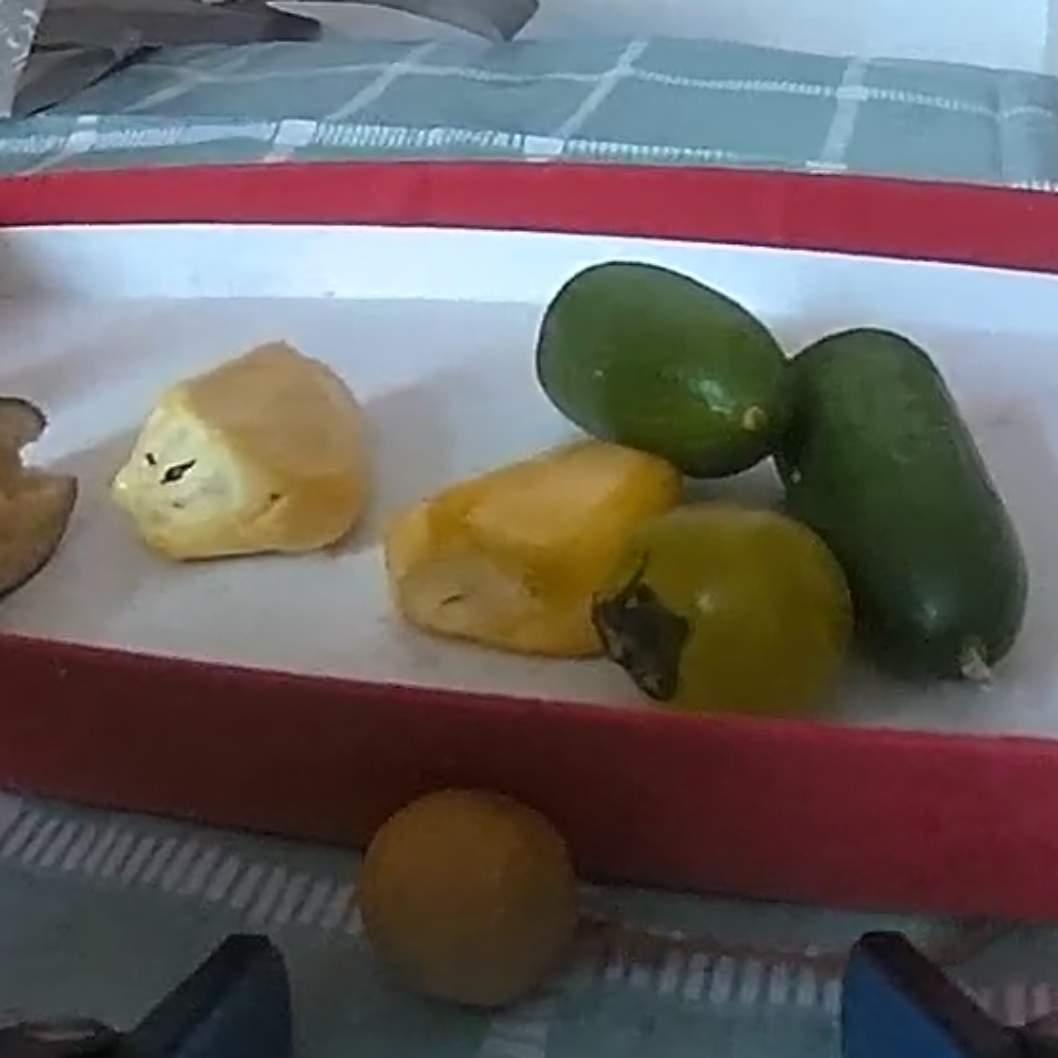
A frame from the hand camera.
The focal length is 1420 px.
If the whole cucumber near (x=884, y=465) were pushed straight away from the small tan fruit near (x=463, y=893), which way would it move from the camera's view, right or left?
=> Right.
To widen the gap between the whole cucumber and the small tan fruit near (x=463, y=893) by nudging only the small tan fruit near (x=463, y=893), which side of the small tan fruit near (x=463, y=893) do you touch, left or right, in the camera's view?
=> Right.
